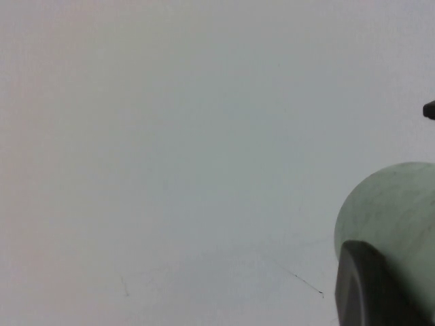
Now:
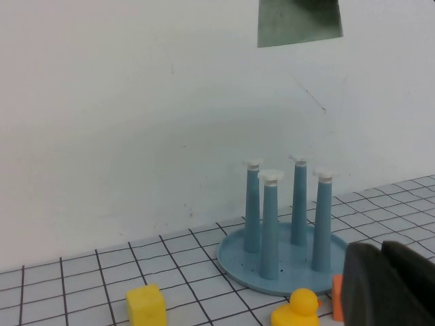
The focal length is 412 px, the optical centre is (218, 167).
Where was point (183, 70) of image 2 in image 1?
[130, 295]
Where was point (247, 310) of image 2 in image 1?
out of view
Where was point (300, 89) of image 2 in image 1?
[278, 281]
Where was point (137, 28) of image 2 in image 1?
[64, 257]
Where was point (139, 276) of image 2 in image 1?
out of view
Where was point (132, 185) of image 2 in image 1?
out of view
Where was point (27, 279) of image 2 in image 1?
out of view
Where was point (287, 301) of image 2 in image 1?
out of view
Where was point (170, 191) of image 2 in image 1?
out of view
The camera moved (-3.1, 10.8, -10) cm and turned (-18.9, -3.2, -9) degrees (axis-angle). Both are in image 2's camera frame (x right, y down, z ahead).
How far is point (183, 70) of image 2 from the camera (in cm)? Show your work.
Match in image 1: (130, 295)
Lens distortion: small
With the camera's turn undone = (130, 295) rotated by (18.9, 3.2, 9) degrees = (149, 142)
Disparity in y = 142 - 70 = 72 px
Pixels from centre = 142 - 167 = -25 px
Depth = (focal length * move down - pixels from centre * move ahead) / disparity = (412 * 10.8 - (-25) * (-10)) / 72 = (4449.6 - 250) / 72 = 4199.6 / 72 = 58.3 cm
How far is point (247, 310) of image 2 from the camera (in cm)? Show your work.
Match in image 1: out of view, so can't triangulate
Depth ~ 46.7 cm
